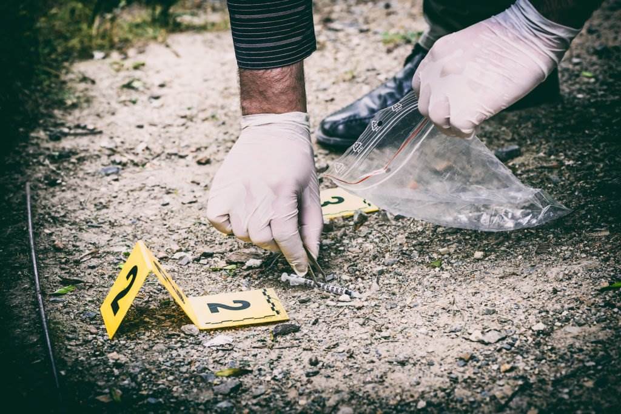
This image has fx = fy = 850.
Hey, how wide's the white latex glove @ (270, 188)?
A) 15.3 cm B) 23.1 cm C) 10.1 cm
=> C)
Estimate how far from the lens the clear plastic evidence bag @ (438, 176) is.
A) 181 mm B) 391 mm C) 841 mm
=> C)
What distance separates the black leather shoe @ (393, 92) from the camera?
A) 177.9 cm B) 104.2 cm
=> B)
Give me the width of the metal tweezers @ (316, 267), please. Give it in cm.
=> 1.2 cm
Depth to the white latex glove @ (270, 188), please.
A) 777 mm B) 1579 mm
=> A)
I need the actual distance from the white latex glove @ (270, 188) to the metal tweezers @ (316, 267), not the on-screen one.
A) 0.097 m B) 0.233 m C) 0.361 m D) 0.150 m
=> A)
